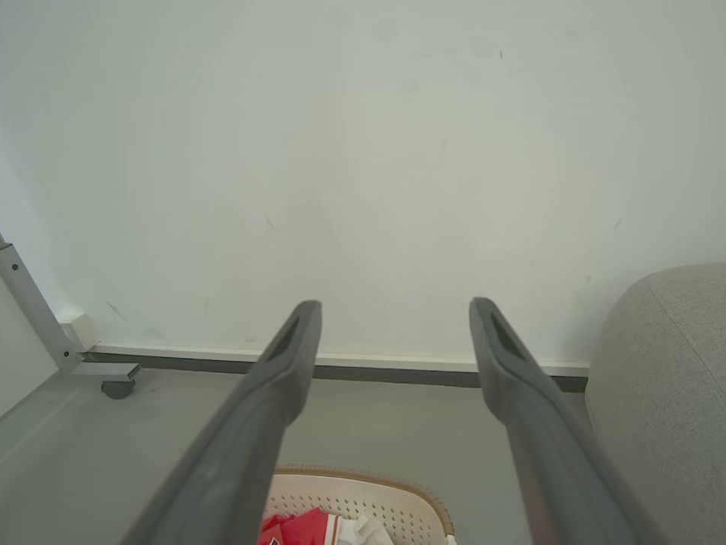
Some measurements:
The z-distance from the camera to the dark caster wheel at [118, 390] is 34.7 inches.
The z-distance from the camera to the point at [668, 331] is 13.9 inches.
The z-distance from the camera to the point at [163, 341] is 36.1 inches.
The z-distance from the camera to the point at [92, 307] is 36.1 inches.
